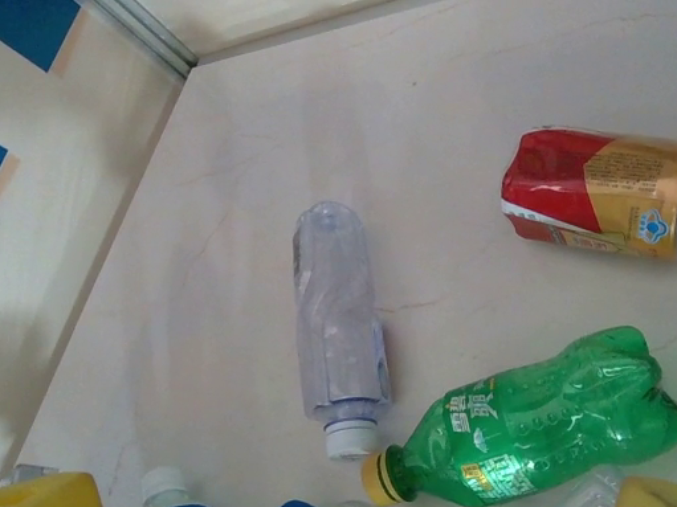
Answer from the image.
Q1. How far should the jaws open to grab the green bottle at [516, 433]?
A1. 0.056 m

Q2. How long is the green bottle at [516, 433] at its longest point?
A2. 0.156 m

